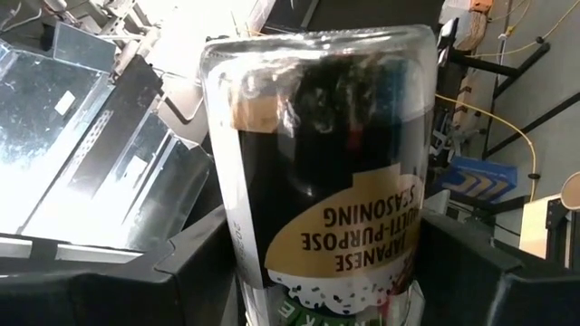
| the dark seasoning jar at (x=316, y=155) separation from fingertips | 0.049 meters. |
